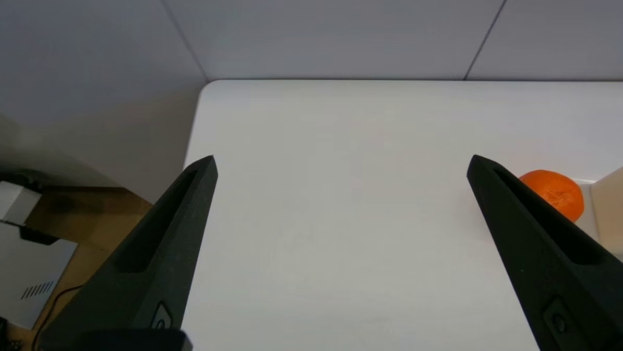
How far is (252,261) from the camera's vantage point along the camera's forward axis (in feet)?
1.403

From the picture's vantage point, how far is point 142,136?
2.305 feet

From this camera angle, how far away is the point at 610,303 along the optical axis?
0.064m

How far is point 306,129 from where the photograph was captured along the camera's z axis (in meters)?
0.502

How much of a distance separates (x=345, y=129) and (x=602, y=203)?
34.2 centimetres

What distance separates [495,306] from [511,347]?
43 mm

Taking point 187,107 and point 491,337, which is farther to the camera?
point 187,107

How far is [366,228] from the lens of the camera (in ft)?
1.419

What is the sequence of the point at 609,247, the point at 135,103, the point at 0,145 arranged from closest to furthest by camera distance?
the point at 609,247
the point at 135,103
the point at 0,145

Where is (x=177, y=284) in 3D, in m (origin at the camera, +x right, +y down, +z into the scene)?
(-0.034, 0.027, 0.085)

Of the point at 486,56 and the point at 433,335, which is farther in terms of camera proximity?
the point at 486,56

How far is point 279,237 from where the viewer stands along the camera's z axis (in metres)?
0.438

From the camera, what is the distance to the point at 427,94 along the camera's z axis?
51.0 centimetres

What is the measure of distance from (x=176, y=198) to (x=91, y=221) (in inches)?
60.64

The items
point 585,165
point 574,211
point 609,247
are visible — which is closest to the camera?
point 574,211

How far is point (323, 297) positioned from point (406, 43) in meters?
0.349

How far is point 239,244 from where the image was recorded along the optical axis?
1.438ft

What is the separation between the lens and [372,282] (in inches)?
15.92

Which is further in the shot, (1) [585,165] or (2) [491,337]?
(1) [585,165]

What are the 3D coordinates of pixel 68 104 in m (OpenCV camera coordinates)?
(-0.434, -0.126, 0.610)

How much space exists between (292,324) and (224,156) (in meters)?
0.249

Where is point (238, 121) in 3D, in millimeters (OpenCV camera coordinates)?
(-111, -81, 518)

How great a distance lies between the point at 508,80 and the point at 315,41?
0.991 ft
